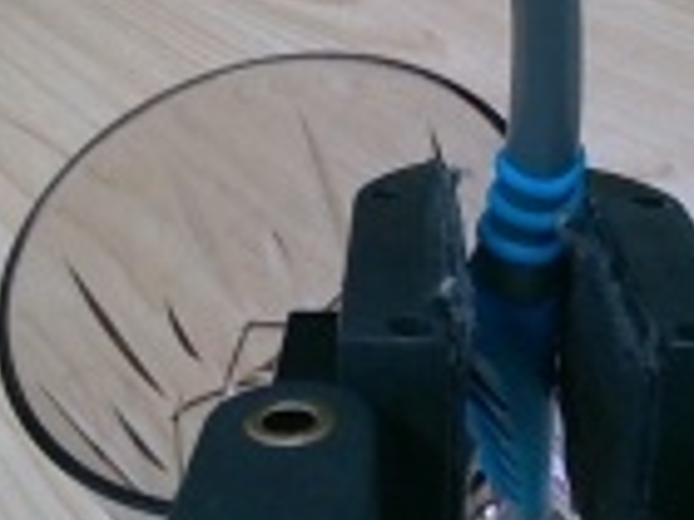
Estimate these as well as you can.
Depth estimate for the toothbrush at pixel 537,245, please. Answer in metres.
The toothbrush at pixel 537,245 sits about 0.10 m away.
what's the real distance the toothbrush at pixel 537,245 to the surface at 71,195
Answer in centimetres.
Straight line: 9 cm.
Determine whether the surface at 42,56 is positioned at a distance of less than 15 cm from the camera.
Nope
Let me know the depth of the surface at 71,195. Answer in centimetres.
16 cm.
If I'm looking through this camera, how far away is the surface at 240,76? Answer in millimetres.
169 mm or so.
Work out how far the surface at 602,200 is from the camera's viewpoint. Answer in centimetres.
10 cm, roughly.
